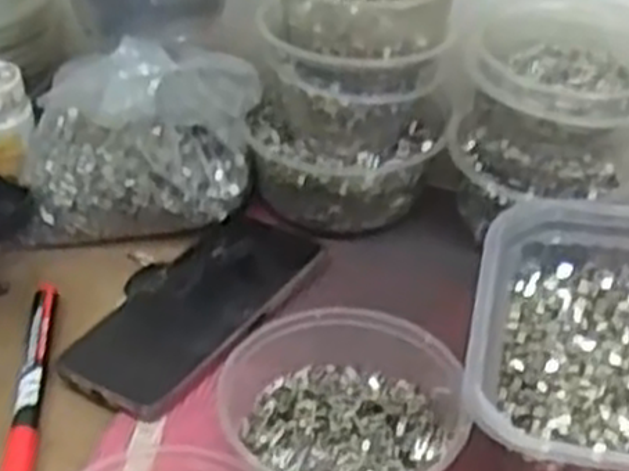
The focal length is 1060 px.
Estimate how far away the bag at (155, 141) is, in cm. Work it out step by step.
Edge pixels: (20, 174), (251, 173)
Actual size ≈ 13.9 cm
Size in the image = √((251 − 20)² + (174 − 173)²) = 231 px
Depth = focal length × actual size ÷ size in the image = 1060 × 13.9 ÷ 231 = 63.8 cm
